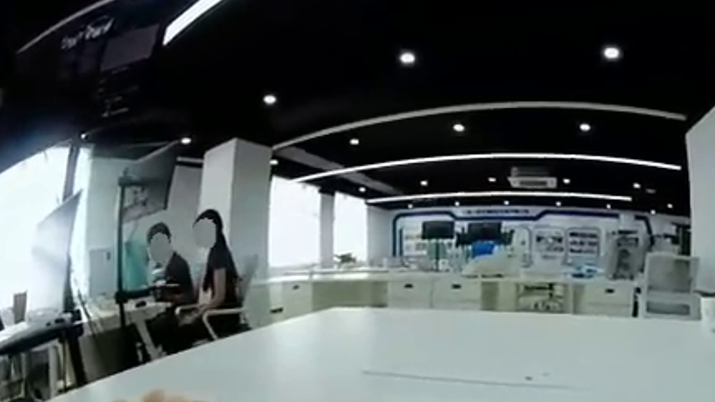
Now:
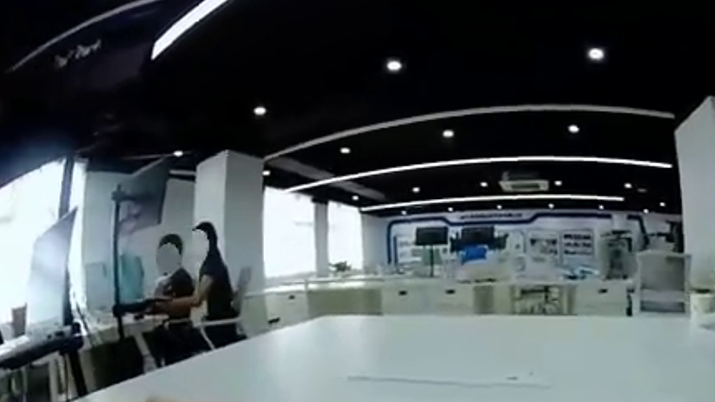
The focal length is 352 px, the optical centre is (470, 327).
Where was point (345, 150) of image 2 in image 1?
[354, 141]
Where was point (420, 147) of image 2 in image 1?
[429, 140]
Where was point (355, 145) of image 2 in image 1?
[364, 137]
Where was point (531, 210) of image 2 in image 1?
[538, 207]
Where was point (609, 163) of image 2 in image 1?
[618, 163]
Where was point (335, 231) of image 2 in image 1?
[341, 223]
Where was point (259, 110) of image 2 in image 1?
[269, 99]
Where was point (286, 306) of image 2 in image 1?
[290, 296]
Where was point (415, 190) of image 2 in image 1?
[423, 183]
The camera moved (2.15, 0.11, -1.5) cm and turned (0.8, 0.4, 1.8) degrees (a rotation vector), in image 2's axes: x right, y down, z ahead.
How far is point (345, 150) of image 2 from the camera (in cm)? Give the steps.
In image 1: (354, 141)
Lens distortion: too large to triangulate
Estimated depth ≈ 468.3 cm
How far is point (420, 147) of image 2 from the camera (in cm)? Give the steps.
In image 1: (429, 140)
Lens distortion: too large to triangulate
Estimated depth ≈ 485.1 cm
